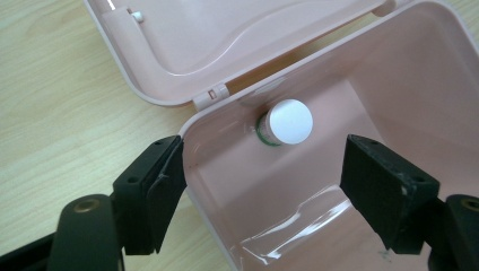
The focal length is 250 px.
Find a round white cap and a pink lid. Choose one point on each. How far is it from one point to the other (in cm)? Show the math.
Round white cap: at (289, 114), depth ≈ 21.5 cm
Pink lid: at (185, 44), depth ≈ 16.9 cm
Offset in the image plane ≈ 9.2 cm
Depth offset = 21.5 - 16.9 = 4.6 cm
Distance = √(offset in the image plane² + depth offset²) = √(9.2² + 4.6²) = 10.3 cm
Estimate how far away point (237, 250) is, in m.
0.248
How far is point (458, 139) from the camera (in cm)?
20.9
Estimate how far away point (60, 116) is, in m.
0.237
